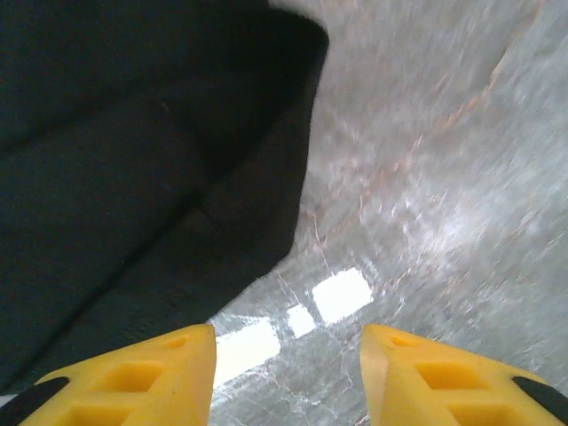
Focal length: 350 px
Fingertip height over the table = 0.051 m.
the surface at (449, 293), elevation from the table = 0.000 m.
